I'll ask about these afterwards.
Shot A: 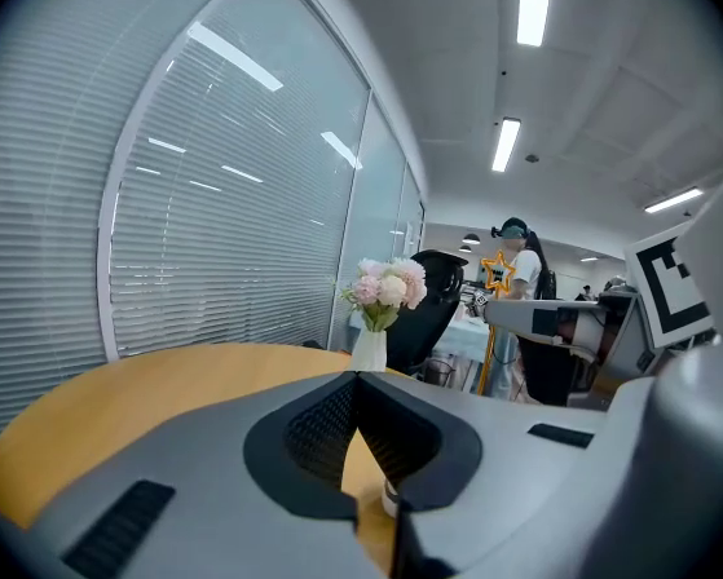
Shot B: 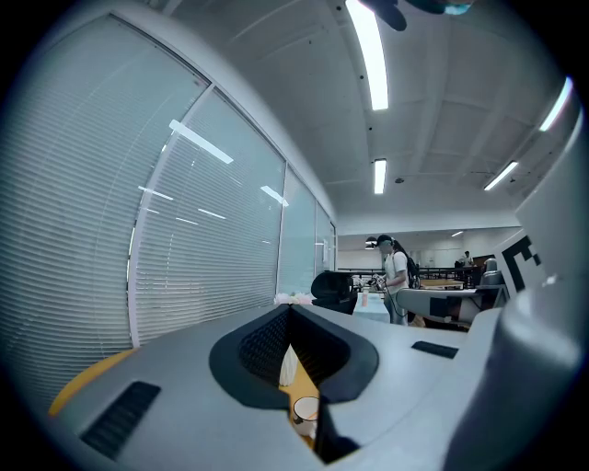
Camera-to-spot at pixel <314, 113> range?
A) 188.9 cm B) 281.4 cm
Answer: A
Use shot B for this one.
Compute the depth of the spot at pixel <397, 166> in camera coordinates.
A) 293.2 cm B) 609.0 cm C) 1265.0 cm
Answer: A
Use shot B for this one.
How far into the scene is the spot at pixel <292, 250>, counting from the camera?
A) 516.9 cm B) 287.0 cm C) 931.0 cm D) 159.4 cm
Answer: D
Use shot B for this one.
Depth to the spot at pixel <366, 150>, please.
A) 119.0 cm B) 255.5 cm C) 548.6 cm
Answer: B
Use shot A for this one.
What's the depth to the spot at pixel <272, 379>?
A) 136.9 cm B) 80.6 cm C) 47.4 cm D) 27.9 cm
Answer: C
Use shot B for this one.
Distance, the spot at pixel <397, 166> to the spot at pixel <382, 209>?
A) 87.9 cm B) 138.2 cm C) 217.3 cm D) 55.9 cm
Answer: B
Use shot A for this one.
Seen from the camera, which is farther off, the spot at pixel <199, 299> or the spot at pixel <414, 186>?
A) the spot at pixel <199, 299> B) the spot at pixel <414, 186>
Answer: B
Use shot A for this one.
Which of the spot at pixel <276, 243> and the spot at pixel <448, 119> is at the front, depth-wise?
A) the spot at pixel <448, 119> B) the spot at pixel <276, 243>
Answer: B
